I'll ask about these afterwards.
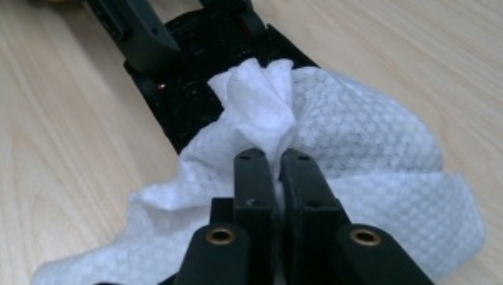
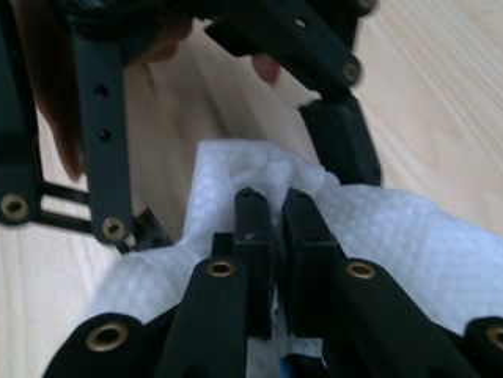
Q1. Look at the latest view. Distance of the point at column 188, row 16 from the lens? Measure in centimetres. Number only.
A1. 10.8

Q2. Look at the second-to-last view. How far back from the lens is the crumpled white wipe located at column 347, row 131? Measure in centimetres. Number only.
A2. 9.7

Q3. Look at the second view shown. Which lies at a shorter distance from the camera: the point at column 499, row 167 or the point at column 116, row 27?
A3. point at column 116, row 27

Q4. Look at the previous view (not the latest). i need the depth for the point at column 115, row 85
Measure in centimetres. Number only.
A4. 19.3

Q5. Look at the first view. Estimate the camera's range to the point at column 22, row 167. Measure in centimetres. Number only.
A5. 15.7

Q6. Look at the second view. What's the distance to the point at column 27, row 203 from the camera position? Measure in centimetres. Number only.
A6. 7.6

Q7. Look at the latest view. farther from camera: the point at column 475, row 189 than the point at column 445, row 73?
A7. No

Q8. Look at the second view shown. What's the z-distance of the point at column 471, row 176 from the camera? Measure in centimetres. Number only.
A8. 15.7

